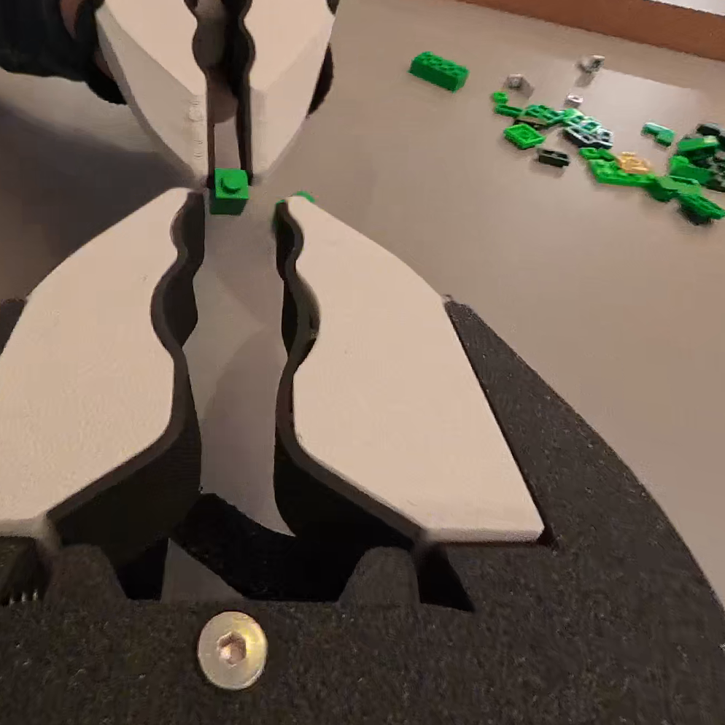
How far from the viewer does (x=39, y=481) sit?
64mm

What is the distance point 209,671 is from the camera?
0.176 feet

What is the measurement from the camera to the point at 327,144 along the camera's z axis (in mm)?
296

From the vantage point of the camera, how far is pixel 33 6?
204 millimetres

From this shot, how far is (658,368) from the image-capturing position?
255mm

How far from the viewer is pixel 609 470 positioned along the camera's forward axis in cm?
8.0

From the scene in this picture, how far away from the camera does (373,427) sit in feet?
0.257

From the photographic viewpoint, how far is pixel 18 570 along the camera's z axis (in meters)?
0.059
